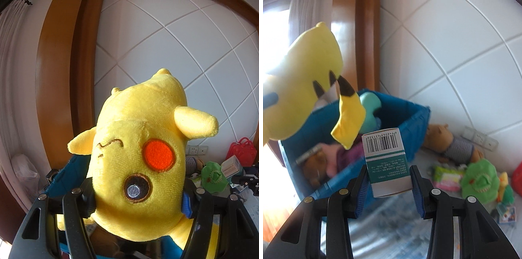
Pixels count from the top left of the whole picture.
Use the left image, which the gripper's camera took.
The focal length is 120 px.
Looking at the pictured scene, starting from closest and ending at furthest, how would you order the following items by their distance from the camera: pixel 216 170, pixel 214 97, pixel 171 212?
pixel 171 212 → pixel 216 170 → pixel 214 97

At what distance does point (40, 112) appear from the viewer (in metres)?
0.672

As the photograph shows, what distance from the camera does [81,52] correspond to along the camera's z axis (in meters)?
0.586

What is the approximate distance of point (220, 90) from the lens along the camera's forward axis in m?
0.702

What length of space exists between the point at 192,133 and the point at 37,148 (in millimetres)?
1327

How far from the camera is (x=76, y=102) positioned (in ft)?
2.294

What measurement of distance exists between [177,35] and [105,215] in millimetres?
943

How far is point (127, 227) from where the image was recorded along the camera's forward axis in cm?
7.0

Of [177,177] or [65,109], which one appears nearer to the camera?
[177,177]

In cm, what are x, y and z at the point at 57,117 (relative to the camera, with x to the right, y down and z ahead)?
(-46.0, -7.9, 68.2)

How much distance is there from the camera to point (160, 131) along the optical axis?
0.279ft

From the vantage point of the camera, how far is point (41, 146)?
954 millimetres

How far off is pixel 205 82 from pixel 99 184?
913mm

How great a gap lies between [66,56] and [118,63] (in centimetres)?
33.3

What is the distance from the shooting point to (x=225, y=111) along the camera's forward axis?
2.463 feet

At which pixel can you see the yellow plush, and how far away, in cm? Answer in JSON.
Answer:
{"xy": [139, 159], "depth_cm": 7.9}

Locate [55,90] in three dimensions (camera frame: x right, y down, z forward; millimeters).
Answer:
(-456, -239, 623)

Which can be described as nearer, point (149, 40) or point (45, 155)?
point (149, 40)
